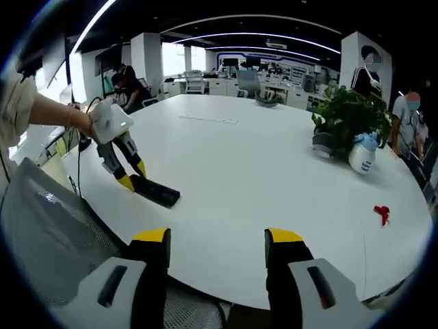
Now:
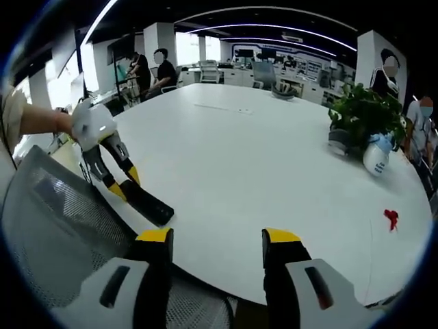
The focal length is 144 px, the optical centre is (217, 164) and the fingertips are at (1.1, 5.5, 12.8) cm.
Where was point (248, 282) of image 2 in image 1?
[243, 285]
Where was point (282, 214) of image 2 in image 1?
[273, 218]
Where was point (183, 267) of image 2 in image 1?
[176, 276]
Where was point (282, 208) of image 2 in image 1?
[272, 212]
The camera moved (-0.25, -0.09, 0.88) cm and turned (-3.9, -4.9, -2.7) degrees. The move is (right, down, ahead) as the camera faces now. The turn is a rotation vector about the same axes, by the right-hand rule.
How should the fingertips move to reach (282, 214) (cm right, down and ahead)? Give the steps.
Same point in image 1: (273, 218)
Lens distortion: too large to triangulate
Estimated depth ≈ 23.5 cm
Right of the camera ≈ 12.0 cm
Down from the camera ≈ 9.2 cm
From the fingertips = (right, down, depth) - fingertips = (12.0, 9.2, 23.5) - (1.1, 5.5, 12.8) = (10.9, 3.7, 10.7) cm
Would closing now pinch that exact spot? no
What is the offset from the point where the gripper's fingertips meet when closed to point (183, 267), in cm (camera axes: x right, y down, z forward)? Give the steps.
Same point in image 1: (176, 276)
Lens distortion: too large to triangulate
Estimated depth ≈ 17.1 cm
Right of the camera ≈ -5.1 cm
Down from the camera ≈ 15.3 cm
From the fingertips = (right, down, depth) - fingertips = (-5.1, 15.3, 17.1) - (1.1, 5.5, 12.8) = (-6.2, 9.8, 4.3) cm
Would closing now pinch that exact spot? no
